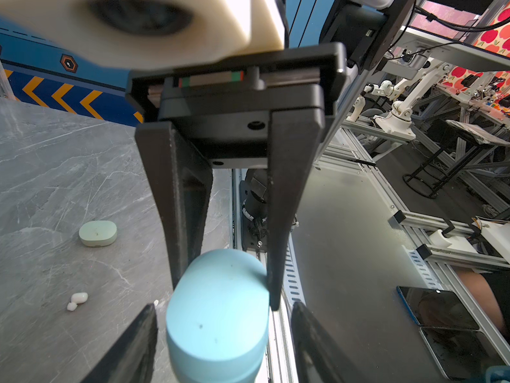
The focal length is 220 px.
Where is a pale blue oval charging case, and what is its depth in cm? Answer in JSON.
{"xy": [218, 308], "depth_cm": 8.6}
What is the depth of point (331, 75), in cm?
9.1
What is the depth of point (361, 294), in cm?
45.9
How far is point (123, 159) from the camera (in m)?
0.56
